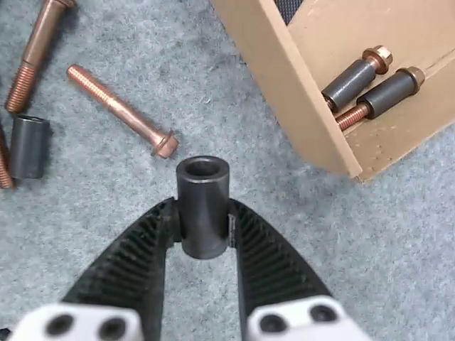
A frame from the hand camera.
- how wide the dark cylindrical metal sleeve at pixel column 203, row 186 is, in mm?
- About 19 millimetres, judging by the image.
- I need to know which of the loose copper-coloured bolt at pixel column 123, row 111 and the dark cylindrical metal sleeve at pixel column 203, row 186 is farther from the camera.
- My answer is the loose copper-coloured bolt.
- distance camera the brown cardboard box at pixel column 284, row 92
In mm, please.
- Estimated at 174 millimetres.
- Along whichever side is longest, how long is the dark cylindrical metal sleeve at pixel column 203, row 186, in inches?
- 1.6 inches, roughly.
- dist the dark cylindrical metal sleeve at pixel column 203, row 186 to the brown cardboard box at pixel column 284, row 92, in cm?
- Estimated: 8.5 centimetres.
